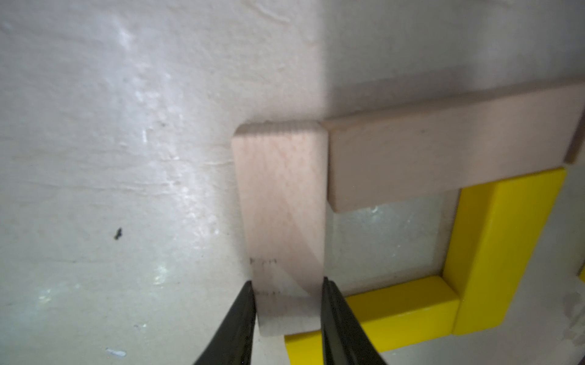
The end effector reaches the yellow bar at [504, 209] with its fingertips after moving 86 millimeters right, 42 millimeters up and 7 millimeters forward.
